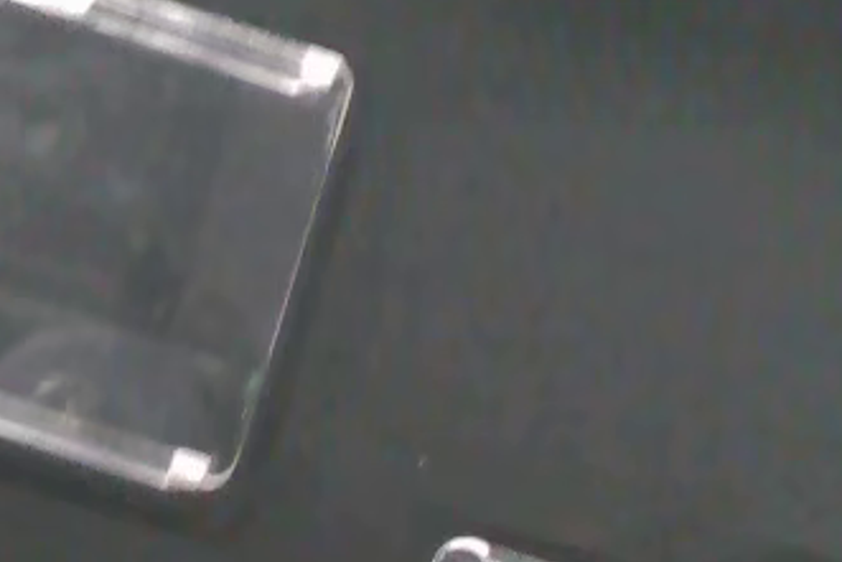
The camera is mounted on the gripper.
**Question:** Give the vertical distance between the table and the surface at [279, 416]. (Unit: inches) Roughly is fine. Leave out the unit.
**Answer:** 0

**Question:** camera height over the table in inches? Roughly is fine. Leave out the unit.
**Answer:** 12

